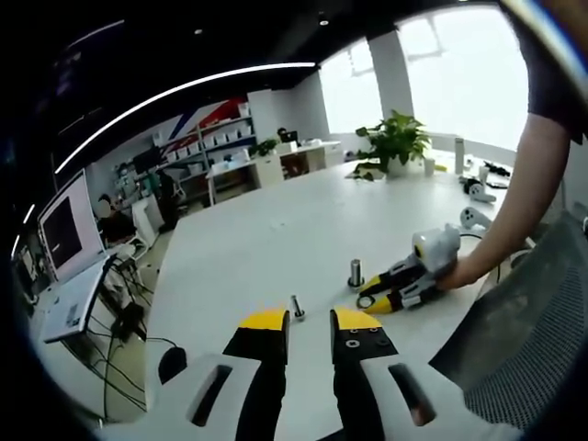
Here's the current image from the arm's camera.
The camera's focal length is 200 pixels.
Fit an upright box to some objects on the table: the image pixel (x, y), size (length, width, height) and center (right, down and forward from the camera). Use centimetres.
- metal bolt: [356, 279]; [3.0, 1.1, 6.6]; [11.5, 10.6, 34.1] cm

